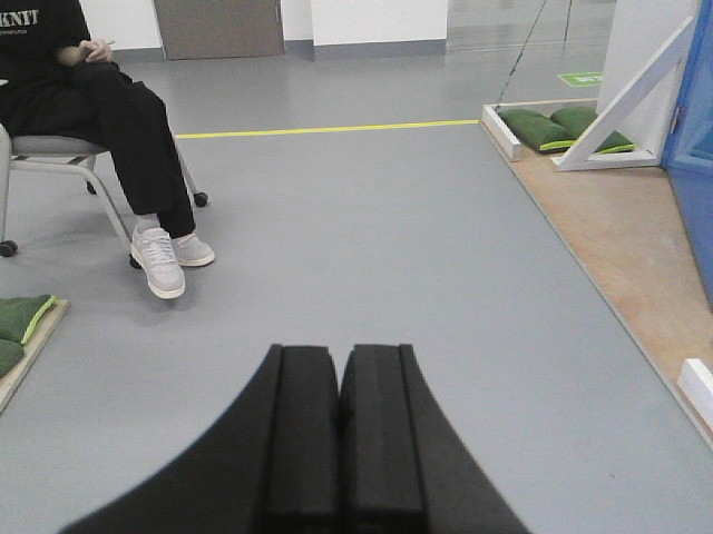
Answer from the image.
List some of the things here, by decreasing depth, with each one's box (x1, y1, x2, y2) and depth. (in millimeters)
- green sandbag: [550, 106, 635, 154]; 2456 mm
- green sandbag: [498, 109, 576, 154]; 2397 mm
- white wooden frame: [481, 0, 697, 171]; 2195 mm
- white wooden block: [550, 150, 660, 171]; 2194 mm
- white sneaker: [172, 233, 215, 267]; 1758 mm
- gray office chair: [0, 125, 208, 257]; 1562 mm
- white sneaker: [131, 228, 185, 299]; 1561 mm

